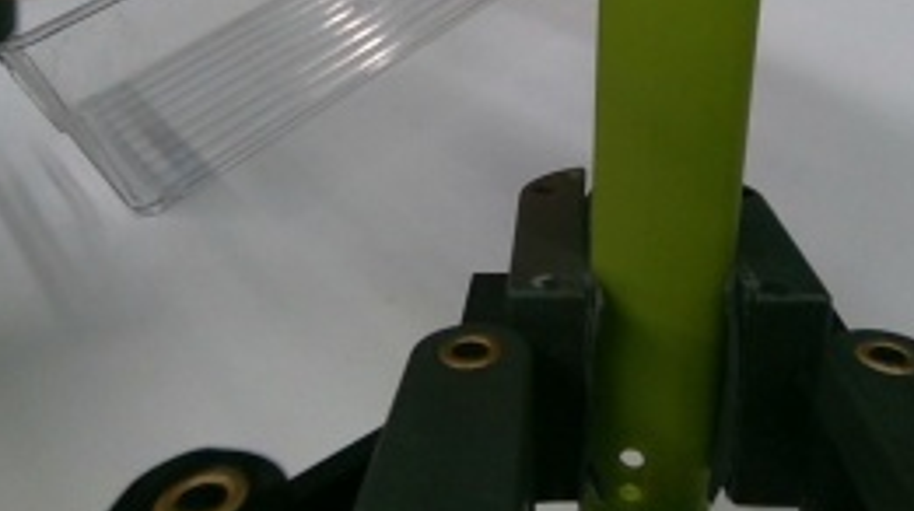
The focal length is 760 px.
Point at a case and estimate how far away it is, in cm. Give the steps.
Location: (684, 71)
Edges: (596, 171), (739, 177)
Apparent span = √((739 − 596)² + (177 − 171)²) = 143 px
True span ≈ 1.4 cm
Distance from the camera = focal length × true span ÷ apparent span = 760 × 1.4 ÷ 143 = 7.4 cm
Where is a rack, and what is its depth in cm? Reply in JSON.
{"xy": [292, 19], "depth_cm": 34.2}
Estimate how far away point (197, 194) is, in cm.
26.7
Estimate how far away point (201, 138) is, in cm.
28.9
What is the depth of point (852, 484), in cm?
6.5
